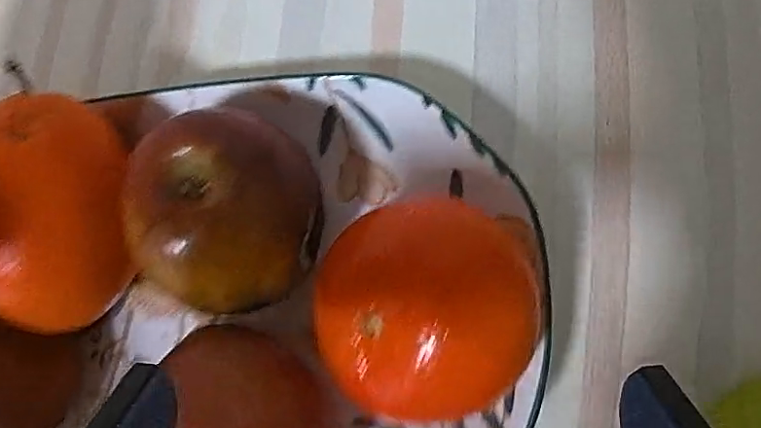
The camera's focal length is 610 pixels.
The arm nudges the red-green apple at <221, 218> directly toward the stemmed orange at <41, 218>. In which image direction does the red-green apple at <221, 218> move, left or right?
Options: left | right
left
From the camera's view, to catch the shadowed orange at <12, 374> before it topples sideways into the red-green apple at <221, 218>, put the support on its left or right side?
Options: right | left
right
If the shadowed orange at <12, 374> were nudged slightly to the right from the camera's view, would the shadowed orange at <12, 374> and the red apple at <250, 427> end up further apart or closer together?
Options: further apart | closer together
closer together
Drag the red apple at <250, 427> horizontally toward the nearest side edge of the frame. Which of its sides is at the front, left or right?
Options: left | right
left
